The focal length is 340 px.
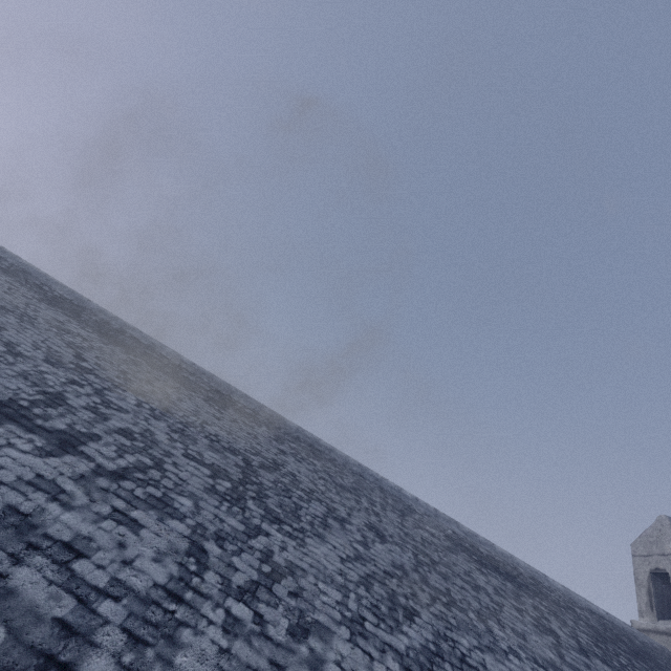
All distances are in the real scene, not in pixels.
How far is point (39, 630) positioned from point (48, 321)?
24.9 feet

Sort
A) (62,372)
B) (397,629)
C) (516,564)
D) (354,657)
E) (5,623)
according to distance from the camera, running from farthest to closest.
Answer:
(516,564), (62,372), (397,629), (354,657), (5,623)

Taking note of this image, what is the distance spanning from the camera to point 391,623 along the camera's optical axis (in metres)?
4.98

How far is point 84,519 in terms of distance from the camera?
3.96 m

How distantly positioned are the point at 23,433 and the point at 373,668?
5.58 m

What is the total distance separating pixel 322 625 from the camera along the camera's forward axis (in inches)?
171

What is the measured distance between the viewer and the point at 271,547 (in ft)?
16.7

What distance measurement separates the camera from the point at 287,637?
3959mm

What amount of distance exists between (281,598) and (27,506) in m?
3.19

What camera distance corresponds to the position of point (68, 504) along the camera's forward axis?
13.2 feet

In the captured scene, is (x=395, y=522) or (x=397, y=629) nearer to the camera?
(x=397, y=629)

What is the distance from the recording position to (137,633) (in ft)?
10.6

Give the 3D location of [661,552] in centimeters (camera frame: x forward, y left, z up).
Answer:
(1085, -1053, -700)

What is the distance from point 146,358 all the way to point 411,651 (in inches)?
341

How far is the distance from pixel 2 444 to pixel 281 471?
4.65m

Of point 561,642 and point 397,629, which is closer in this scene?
point 397,629

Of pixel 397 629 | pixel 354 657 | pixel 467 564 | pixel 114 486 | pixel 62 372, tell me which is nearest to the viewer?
pixel 354 657

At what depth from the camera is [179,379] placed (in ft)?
30.0

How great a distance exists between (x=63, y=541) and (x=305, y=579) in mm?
3096

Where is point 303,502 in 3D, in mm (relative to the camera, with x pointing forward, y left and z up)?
(6703, 639, -3341)

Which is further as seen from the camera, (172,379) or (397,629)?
(172,379)

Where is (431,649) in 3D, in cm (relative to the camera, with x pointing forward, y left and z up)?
(493, -141, -461)

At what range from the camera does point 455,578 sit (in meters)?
7.05
